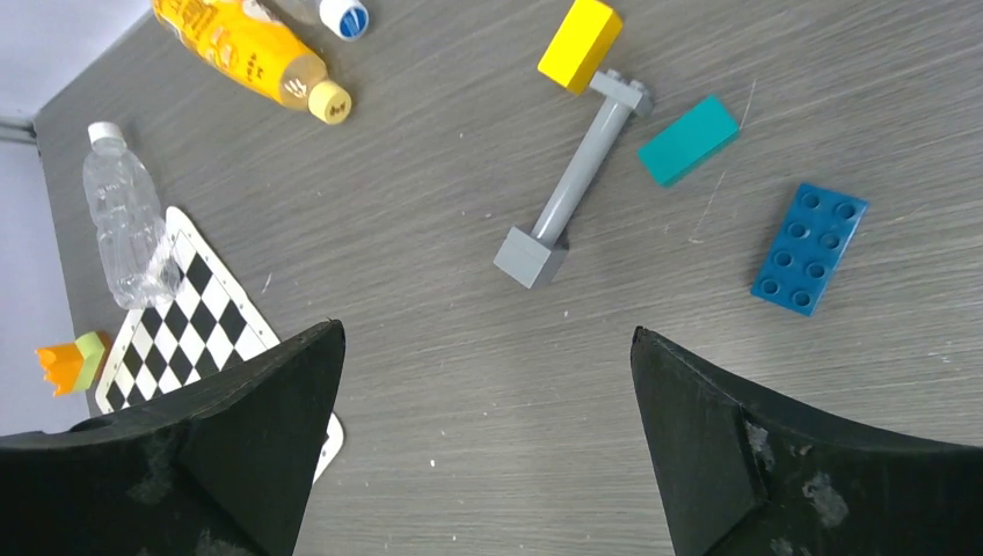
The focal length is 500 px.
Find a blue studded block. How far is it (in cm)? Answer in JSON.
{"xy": [824, 214], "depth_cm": 25.3}
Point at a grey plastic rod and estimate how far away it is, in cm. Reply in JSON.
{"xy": [612, 116], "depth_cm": 29.5}
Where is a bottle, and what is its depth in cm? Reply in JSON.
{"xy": [124, 203], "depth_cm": 53.4}
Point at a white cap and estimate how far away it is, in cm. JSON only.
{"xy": [103, 130], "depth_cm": 55.2}
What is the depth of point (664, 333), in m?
0.314
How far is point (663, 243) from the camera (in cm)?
31.0
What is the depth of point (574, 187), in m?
0.312
